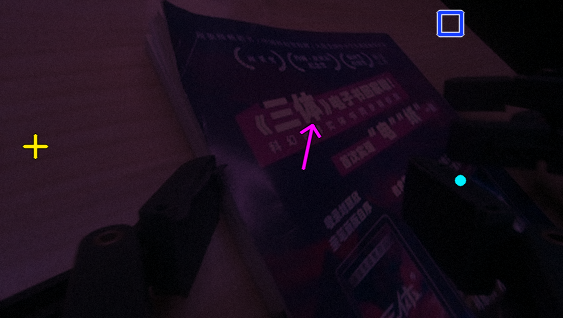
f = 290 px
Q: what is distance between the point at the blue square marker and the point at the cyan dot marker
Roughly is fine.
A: Best guess: 347 millimetres.
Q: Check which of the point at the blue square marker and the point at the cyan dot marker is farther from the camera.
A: The point at the blue square marker, by depth.
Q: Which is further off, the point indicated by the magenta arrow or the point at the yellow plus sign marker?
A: My answer is the point indicated by the magenta arrow.
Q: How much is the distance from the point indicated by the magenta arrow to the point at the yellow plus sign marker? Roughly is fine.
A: Just about 104 millimetres.
